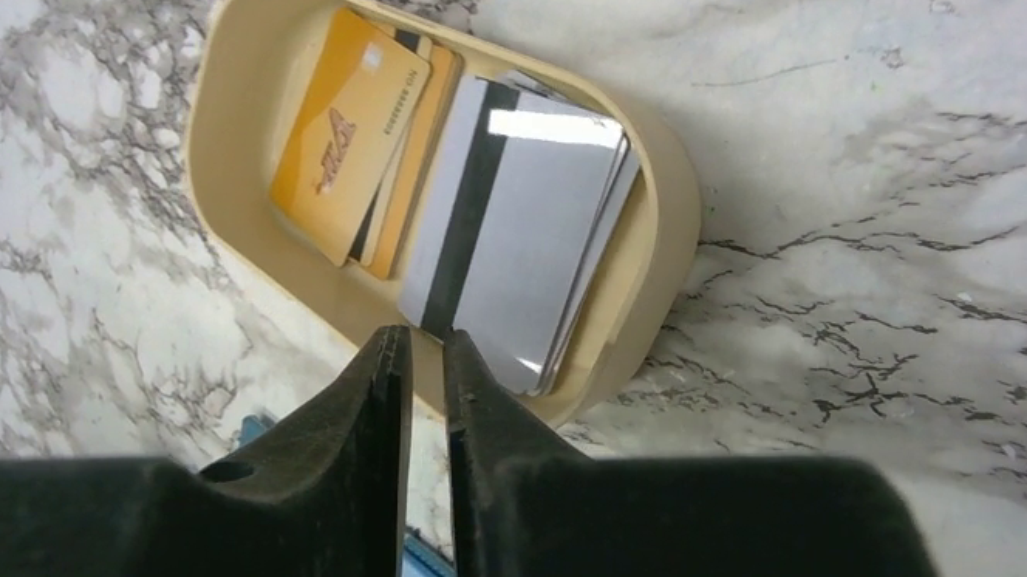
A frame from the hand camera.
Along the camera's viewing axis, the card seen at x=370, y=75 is 24cm out.
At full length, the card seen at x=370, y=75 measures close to 8cm.
